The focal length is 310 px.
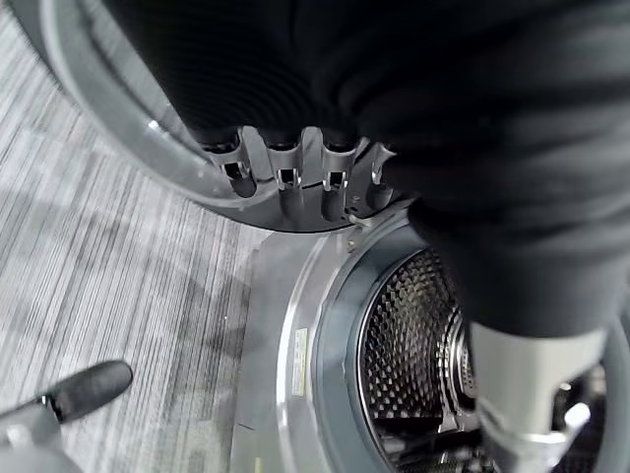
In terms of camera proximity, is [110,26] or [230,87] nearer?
[230,87]

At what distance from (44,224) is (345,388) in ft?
1.707

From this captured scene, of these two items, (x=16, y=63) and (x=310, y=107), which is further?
(x=16, y=63)

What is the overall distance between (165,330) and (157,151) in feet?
1.093

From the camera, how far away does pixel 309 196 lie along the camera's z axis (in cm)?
36.7

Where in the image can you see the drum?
(413,345)

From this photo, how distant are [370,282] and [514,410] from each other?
34.5cm

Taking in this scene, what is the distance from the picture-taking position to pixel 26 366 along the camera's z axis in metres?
0.429

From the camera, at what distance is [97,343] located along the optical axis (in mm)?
482

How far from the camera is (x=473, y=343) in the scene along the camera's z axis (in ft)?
0.266

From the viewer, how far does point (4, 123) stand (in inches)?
19.02

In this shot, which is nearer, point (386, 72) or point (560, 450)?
point (386, 72)

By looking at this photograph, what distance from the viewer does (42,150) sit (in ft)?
1.658

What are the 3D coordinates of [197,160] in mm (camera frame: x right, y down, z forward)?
(-137, -104, 344)

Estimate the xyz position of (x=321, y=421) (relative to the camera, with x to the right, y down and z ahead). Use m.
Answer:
(0.001, 0.216, 0.397)

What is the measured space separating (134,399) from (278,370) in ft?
0.783

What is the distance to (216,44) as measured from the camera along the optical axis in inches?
2.40

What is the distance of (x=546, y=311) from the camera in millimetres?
63
